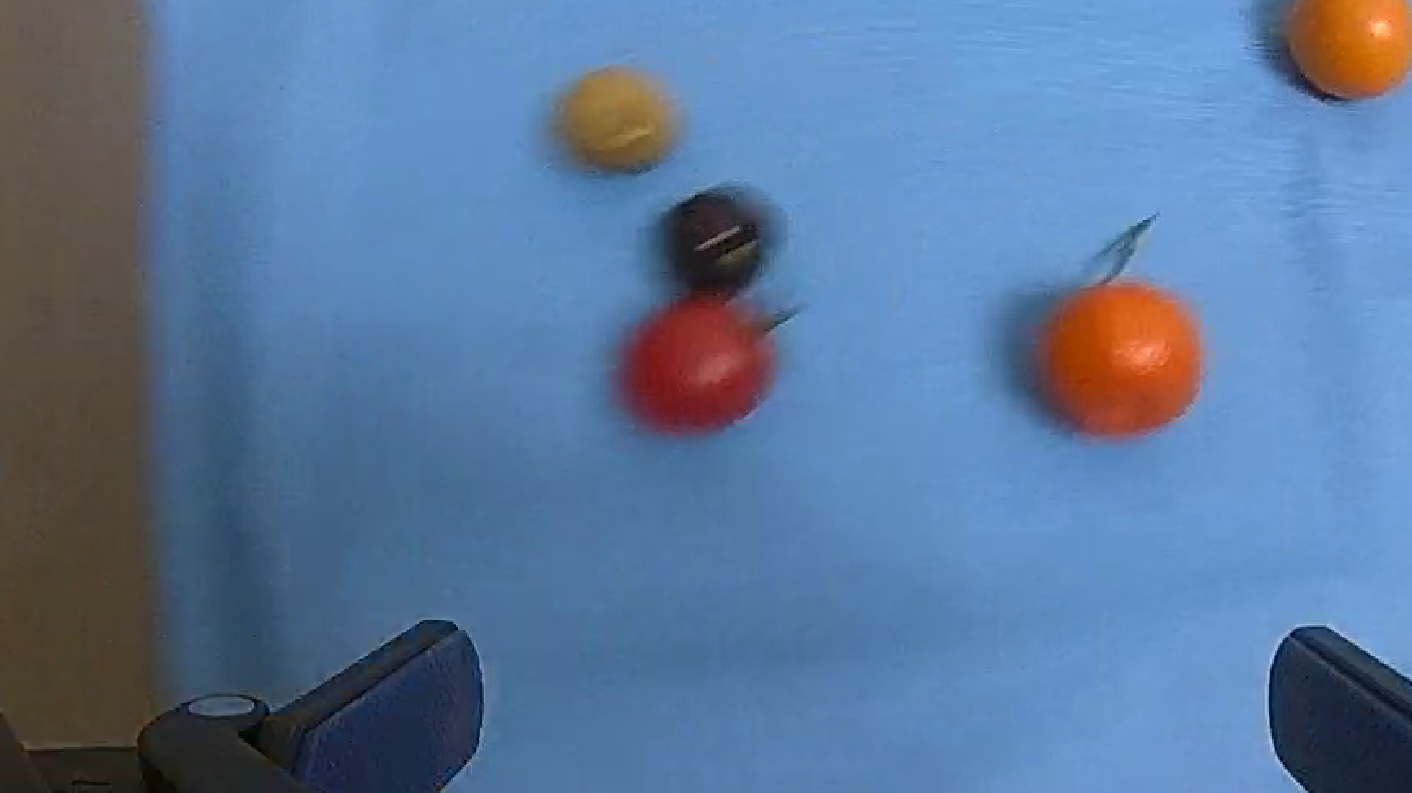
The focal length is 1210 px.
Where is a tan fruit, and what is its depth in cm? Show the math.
Pixel: (611, 116)
Opposite edges: (614, 67), (614, 173)
Size in the image = 173 - 67 = 106 px
Real size ≈ 2.6 cm
Depth = focal length × real size / size in the image = 1210 × 2.6 / 106 = 29.7 cm
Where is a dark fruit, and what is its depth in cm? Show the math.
Pixel: (720, 238)
Opposite edges: (662, 248), (775, 238)
Size in the image = √((775 - 662)² + (248 - 238)²) = 113 px
Real size ≈ 2.6 cm
Depth = focal length × real size / size in the image = 1210 × 2.6 / 113 = 27.8 cm
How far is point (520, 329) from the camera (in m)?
0.277
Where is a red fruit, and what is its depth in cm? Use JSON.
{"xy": [696, 365], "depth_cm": 26.1}
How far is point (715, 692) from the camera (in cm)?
25.5
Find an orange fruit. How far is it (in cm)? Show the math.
Pixel: (1119, 357)
Opposite edges: (1033, 359), (1204, 359)
Size in the image = 1204 - 1033 = 171 px
Real size ≈ 3.9 cm
Depth = focal length × real size / size in the image = 1210 × 3.9 / 171 = 27.6 cm
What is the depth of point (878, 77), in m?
0.308
